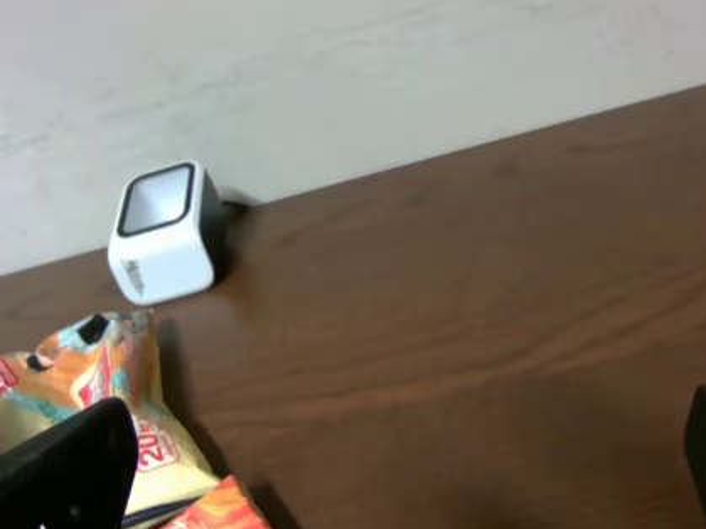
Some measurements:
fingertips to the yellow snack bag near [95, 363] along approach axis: 23 cm
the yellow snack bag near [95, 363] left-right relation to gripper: left
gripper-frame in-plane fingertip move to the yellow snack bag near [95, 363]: left by 21 cm and down by 16 cm
